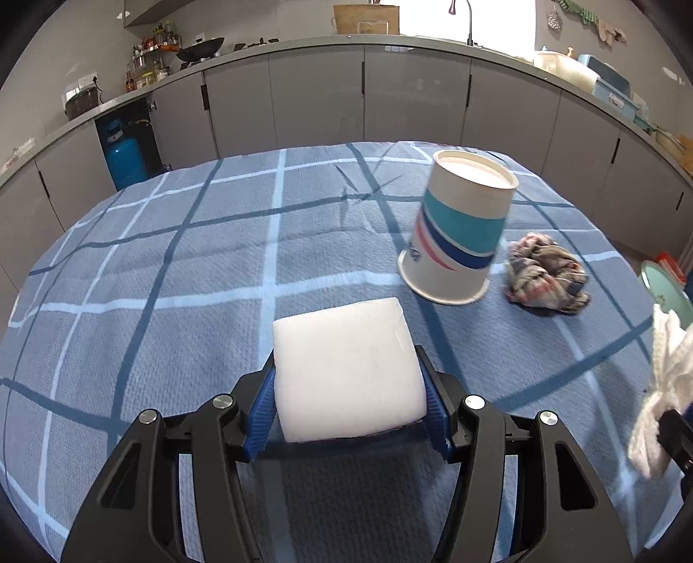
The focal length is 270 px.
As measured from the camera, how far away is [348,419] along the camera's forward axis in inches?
3.36

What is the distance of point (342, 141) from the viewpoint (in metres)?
1.077

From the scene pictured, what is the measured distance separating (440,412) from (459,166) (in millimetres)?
124

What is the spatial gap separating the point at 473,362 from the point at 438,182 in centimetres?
10.5

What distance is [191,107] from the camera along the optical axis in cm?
101.0

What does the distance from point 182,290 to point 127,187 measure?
36.6cm

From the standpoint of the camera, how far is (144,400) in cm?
11.6

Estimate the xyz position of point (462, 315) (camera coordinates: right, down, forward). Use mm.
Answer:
(76, 21, 164)

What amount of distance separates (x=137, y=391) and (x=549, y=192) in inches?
20.66

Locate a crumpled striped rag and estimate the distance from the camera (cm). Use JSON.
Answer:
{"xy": [546, 273], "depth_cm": 15.4}

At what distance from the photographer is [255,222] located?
0.235 m

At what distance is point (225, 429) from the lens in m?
0.065

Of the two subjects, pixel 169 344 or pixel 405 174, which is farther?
pixel 405 174

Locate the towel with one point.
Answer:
(663,390)

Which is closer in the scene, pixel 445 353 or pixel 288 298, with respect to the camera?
pixel 445 353

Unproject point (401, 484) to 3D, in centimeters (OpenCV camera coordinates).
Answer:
(2.5, 9.1, 9.5)

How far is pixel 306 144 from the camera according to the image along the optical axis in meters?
1.119

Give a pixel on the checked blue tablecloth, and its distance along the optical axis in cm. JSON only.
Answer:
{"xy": [173, 269], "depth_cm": 19.5}

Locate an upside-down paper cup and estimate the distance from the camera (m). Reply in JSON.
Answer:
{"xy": [459, 230], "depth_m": 0.136}

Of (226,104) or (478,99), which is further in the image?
(226,104)

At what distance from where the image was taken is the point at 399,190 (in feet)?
0.882

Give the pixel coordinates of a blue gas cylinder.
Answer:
[126,158]

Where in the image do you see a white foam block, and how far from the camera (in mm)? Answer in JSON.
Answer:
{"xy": [347, 368], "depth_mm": 94}
